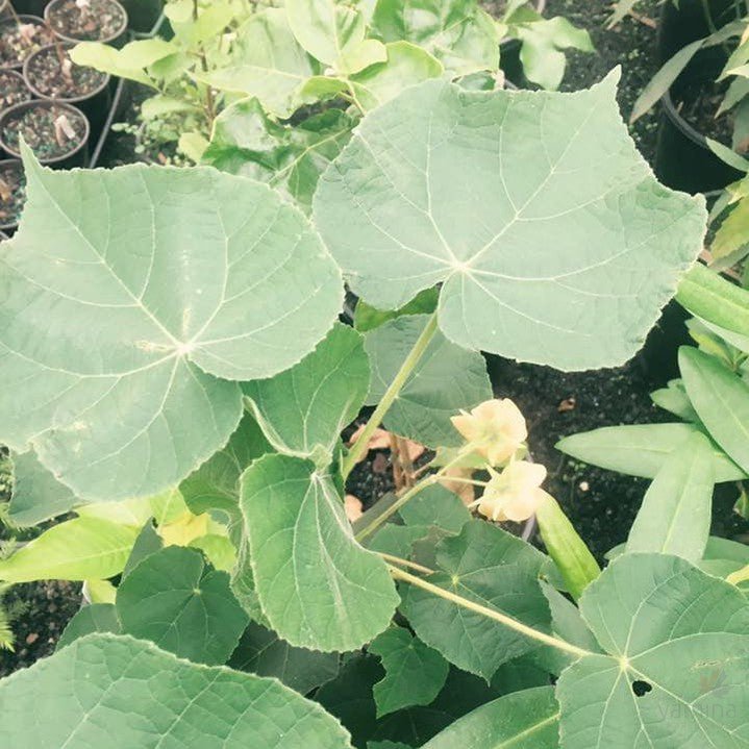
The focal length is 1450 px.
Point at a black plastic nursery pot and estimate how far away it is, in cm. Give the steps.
Location: (69, 86)
Opposite edges: (28, 56), (107, 111)
Span in pixels = √((107 - 28)² + (111 - 56)²) = 96 px
Actual span ≈ 9.5 cm
Distance from the camera = focal length · actual span / span in pixels = 1450 · 9.5 / 96 = 143.5 cm
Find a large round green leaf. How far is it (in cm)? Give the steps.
Location: (510, 220)
Opposite edges: (329, 167), (685, 270)
Span in pixels = √((685 - 329)² + (270 - 167)²) = 371 px
Actual span ≈ 19.0 cm
Distance from the camera = focal length · actual span / span in pixels = 1450 · 19.0 / 371 = 74.3 cm
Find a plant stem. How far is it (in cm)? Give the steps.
Location: (488, 613)
Opposite edges: (388, 567), (590, 654)
Span in pixels = √((590 - 388)² + (654 - 567)²) = 220 px
Actual span ≈ 11.6 cm
Distance from the camera = focal length · actual span / span in pixels = 1450 · 11.6 / 220 = 76.5 cm
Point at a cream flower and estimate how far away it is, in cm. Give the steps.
Location: (493, 429)
Opposite edges: (452, 417), (525, 439)
Span in pixels = √((525 - 452)² + (439 - 417)²) = 76 px
Actual span ≈ 4.1 cm
Distance from the camera = focal length · actual span / span in pixels = 1450 · 4.1 / 76 = 78.2 cm
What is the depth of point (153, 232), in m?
0.711
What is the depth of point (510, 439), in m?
0.771
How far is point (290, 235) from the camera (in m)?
0.710
